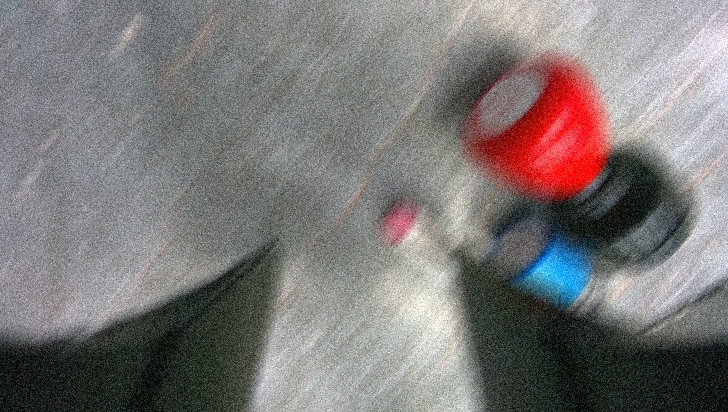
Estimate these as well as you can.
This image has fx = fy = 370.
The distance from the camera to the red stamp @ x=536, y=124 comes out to 95 mm.
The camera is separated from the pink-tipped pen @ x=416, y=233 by 141 mm.
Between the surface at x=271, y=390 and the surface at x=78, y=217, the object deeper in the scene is the surface at x=271, y=390.
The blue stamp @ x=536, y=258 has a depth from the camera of 138 mm.
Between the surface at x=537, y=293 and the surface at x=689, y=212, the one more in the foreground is the surface at x=537, y=293.
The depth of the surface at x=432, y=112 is 124 mm.
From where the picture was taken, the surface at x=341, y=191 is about 138 mm away.
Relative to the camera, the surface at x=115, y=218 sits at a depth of 131 mm.
